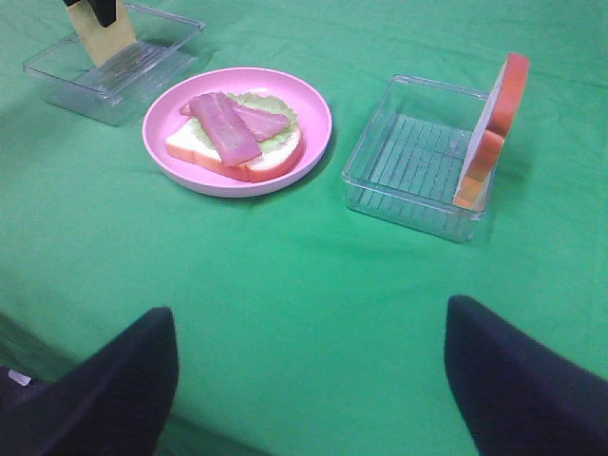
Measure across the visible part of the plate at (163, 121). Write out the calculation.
Actual size: about 20.2 cm
Edges: (142, 132), (331, 132)
Size in pixels = 331 - 142 = 189 px
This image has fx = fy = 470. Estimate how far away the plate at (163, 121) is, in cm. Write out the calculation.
Distance from the camera = focal length * actual size / size in pixels = 470 * 20.2 / 189 = 50.2 cm
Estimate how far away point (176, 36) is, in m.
0.68
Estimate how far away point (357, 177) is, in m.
0.49
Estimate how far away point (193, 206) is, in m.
0.48
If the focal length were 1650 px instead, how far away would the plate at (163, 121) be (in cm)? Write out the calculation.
Distance from the camera = focal length * actual size / size in pixels = 1650 * 20.2 / 189 = 176.3 cm
